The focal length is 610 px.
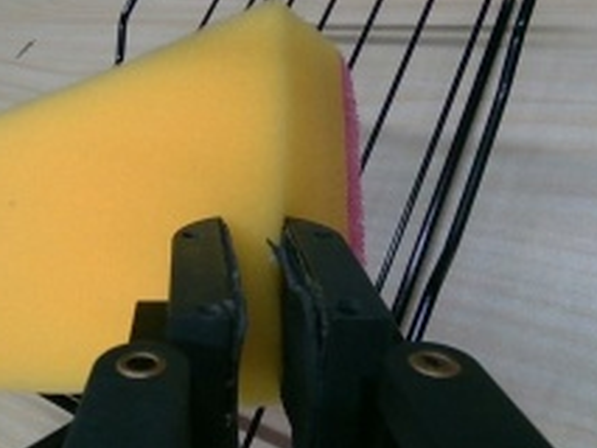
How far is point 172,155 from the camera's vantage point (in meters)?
0.125

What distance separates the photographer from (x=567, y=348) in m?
0.181

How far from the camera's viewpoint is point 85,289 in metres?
0.133

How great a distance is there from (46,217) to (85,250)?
20mm

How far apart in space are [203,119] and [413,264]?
103 mm

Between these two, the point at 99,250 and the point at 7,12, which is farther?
the point at 7,12

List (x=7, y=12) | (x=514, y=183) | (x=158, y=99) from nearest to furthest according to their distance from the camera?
(x=158, y=99)
(x=514, y=183)
(x=7, y=12)

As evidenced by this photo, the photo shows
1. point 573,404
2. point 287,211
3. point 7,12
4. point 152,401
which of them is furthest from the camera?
point 7,12

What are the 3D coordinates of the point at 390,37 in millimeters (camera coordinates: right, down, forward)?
(35, -74, 251)

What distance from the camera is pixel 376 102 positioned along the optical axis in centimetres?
23.9

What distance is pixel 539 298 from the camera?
0.189m

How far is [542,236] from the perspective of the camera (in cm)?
19.7

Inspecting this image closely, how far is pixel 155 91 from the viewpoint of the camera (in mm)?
133

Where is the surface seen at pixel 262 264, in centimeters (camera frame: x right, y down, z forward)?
(-0.7, 0.7, 10.5)

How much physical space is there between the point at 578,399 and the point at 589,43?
0.118 m

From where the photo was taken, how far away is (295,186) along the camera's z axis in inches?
4.46

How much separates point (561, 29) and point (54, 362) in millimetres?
199

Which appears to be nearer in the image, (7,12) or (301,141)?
(301,141)

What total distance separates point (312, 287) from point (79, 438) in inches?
1.46

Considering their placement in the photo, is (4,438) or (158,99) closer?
(158,99)

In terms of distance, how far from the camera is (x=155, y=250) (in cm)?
12.2

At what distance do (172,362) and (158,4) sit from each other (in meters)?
0.286

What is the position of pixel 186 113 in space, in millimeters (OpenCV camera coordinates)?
(-24, -23, 126)
